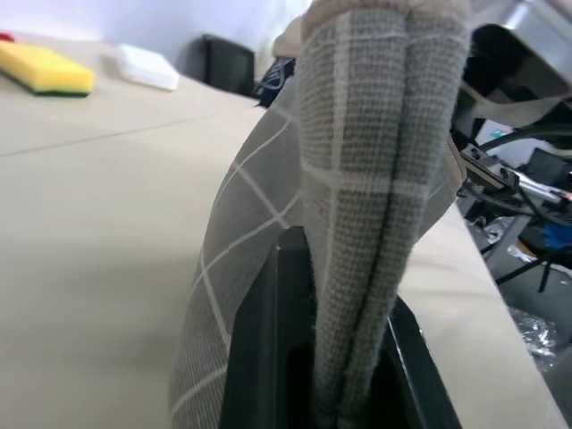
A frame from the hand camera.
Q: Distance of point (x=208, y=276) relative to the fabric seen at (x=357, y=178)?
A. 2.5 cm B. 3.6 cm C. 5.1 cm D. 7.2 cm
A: D. 7.2 cm
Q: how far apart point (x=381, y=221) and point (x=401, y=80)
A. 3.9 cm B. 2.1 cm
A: B. 2.1 cm
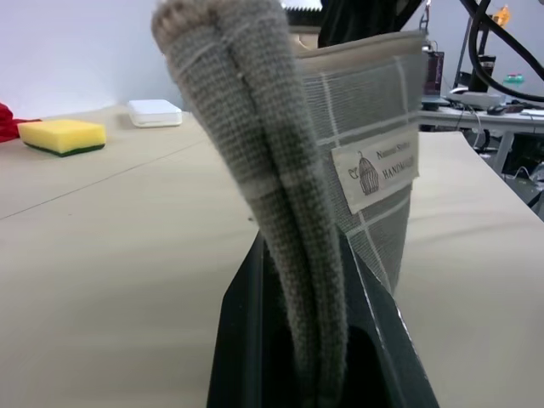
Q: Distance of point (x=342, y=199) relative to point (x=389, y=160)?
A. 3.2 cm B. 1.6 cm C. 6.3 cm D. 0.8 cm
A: A. 3.2 cm
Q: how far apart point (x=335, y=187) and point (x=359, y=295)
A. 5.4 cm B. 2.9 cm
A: A. 5.4 cm
